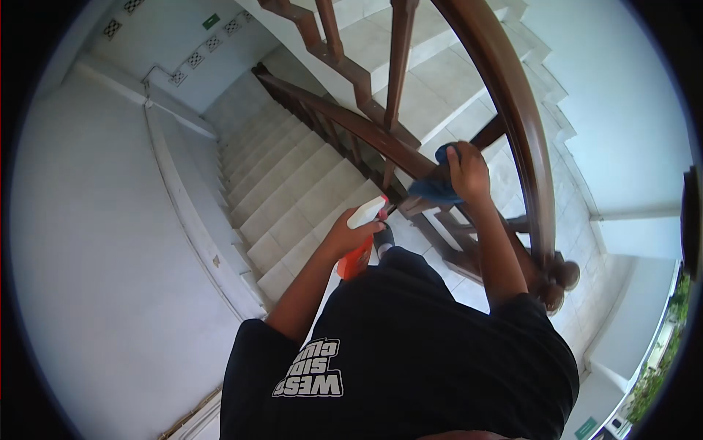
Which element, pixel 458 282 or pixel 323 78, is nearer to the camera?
pixel 323 78

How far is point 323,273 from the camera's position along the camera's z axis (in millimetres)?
431

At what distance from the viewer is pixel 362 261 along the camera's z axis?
1.723 feet

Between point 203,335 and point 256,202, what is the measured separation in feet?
4.537

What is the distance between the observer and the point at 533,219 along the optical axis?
0.429 metres

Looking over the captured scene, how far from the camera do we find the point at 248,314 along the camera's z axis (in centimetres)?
137.8

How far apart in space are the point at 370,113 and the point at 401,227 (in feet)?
2.457

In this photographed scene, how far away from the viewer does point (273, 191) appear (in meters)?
2.037

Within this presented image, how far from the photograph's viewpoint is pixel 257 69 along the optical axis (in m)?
2.156

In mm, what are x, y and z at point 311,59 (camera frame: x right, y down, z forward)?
(-193, -721, 789)

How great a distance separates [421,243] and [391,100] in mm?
964

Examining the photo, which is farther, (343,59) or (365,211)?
(343,59)

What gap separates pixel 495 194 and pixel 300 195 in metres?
1.553

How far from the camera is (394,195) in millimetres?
1560

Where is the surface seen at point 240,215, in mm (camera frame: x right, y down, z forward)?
(-1160, -73, 2073)

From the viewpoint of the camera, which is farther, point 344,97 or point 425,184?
point 344,97

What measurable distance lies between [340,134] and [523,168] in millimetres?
1585

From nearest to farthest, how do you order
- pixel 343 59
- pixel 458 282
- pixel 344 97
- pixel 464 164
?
pixel 464 164
pixel 343 59
pixel 344 97
pixel 458 282

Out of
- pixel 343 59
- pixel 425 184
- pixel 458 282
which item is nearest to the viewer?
pixel 425 184

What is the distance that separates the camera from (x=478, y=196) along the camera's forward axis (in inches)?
15.04

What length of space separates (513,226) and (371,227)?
0.439 meters

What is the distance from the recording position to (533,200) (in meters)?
0.390

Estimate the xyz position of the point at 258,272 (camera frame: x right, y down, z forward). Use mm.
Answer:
(-833, 422, 1783)
